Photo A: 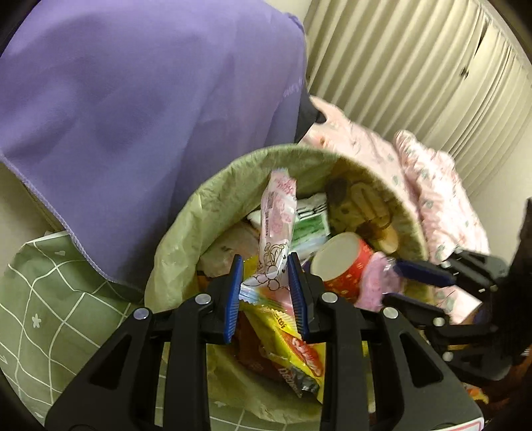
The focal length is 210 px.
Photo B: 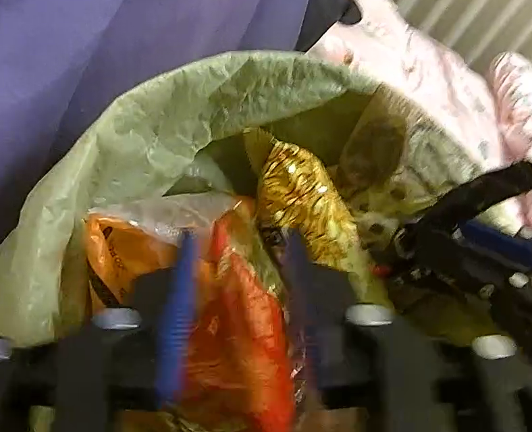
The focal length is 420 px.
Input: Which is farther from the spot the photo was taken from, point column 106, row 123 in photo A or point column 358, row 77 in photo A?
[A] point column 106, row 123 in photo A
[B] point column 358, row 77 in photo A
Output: B
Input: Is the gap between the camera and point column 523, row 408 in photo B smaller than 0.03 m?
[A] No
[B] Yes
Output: A
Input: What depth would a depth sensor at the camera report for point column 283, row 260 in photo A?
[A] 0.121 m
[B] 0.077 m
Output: A
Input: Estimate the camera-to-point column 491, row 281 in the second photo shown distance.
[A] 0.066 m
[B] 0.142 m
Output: B
